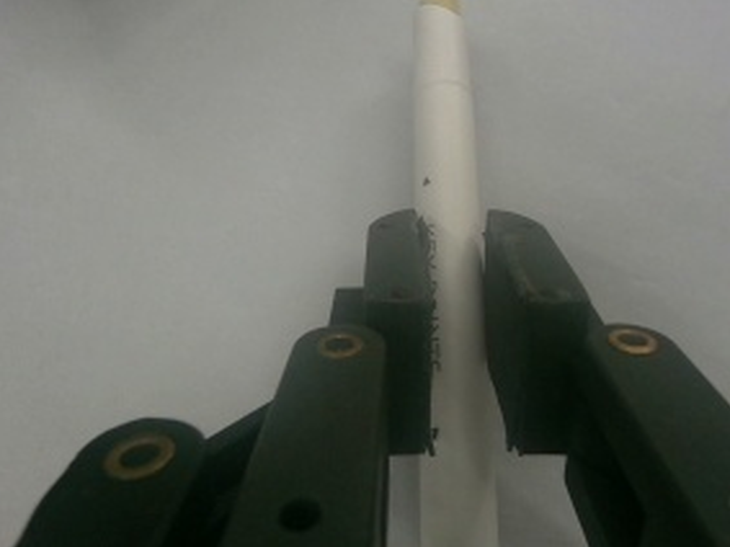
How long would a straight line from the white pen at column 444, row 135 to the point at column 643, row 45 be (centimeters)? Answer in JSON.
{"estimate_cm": 7.5}
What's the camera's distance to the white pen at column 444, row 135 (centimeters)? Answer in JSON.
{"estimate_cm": 10.9}
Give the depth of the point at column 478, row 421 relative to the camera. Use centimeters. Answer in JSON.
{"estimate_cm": 8.2}
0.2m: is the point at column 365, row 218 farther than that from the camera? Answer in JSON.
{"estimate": false}
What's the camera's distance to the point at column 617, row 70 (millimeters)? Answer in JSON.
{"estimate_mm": 139}
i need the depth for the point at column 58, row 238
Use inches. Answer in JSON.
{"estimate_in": 5.4}
